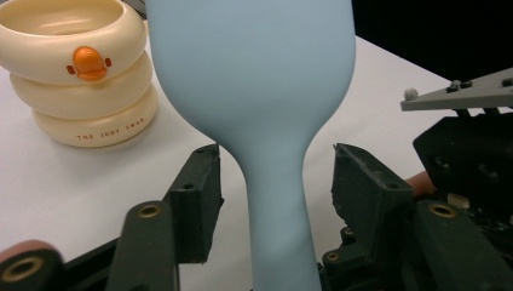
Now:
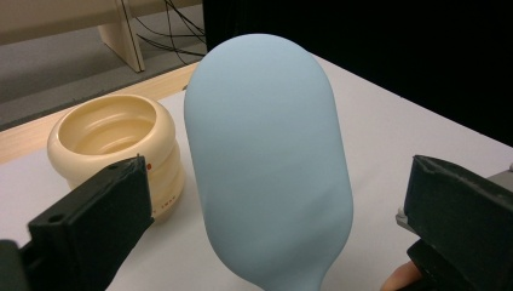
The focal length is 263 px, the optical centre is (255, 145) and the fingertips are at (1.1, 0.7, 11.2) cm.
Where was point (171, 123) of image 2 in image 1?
[142, 26]
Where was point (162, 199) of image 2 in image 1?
[128, 118]
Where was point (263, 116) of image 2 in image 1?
out of view
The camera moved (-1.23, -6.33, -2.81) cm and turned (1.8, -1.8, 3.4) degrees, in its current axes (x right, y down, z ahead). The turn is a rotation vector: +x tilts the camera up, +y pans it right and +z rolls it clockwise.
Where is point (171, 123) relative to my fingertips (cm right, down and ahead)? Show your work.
Match in image 1: (142, 26)
Lens distortion: small
With the camera's turn undone = (142, 26) rotated by (-1.8, 1.8, -3.4) degrees = (147, 44)
Shift in y = 44 - 123 = -79 px
Pixels from centre = 44 - 145 = -101 px
Depth = (focal length × move down - pixels from centre × move ahead) / shift = (263 × (-6.33) - (-101) × (-2.81)) / (-79) = (-1664.79 - 283.81) / (-79) = -1948.6 / (-79) = 24.7 cm
Right of the camera = (x - centre x) × depth / focal length = (171 - 255) × 24.7 / 263 = -7.9 cm
Down from the camera = (y - centre y) × depth / focal length = (123 - 145) × 24.7 / 263 = -2.1 cm
Offset = (right, down, depth) - fingertips = (-7.9, -2.1, 24.7) - (1.1, 0.7, 11.2) = (-9.0, -2.8, 13.5) cm
If I closed now, would that point be between the fingertips? no
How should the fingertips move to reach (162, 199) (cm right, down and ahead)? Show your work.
Match in image 1: (128, 118)
Lens distortion: small
With the camera's turn undone = (128, 118) rotated by (-1.8, 1.8, -3.4) degrees = (137, 134)
Shift in y = 134 - 199 = -65 px
Pixels from centre = 134 - 145 = -11 px
Depth = (focal length × move down - pixels from centre × move ahead) / shift = (263 × (-6.33) - (-11) × (-2.81)) / (-65) = (-1664.79 - 30.91) / (-65) = -1695.7 / (-65) = 26.1 cm
Right of the camera = (x - centre x) × depth / focal length = (162 - 255) × 26.1 / 263 = -9.2 cm
Down from the camera = (y - centre y) × depth / focal length = (199 - 145) × 26.1 / 263 = 5.4 cm
Offset = (right, down, depth) - fingertips = (-9.2, 5.4, 26.1) - (1.1, 0.7, 11.2) = (-10.3, 4.7, 14.9) cm
If I closed now, would that point be between the fingertips? no
